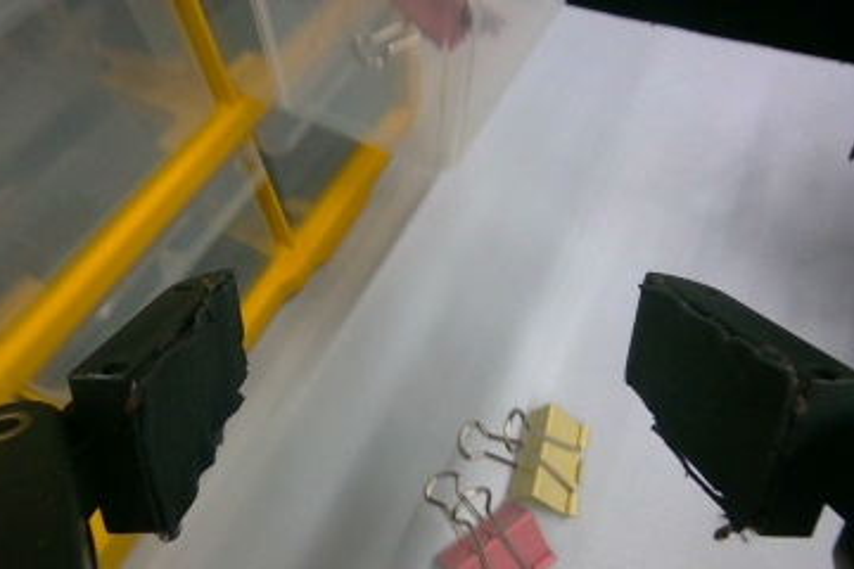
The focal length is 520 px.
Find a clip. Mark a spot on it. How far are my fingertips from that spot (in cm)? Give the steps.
Where the fingertips would meet: pixel (432, 319), depth ≈ 11.4 cm
Clip: pixel (546, 446), depth ≈ 22.0 cm
Forward = object depth - fingertip depth = 22.0 - 11.4 = 10.6 cm
Right of the fingertips ≈ 5.8 cm
Down from the fingertips ≈ 6.2 cm
Distance = sqrt(forward^2 + right^2 + down^2) = sqrt(10.6^2 + 5.8^2 + 6.2^2) = 13.6 cm
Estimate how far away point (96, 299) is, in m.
0.17
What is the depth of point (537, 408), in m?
0.25
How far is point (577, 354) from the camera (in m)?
0.26
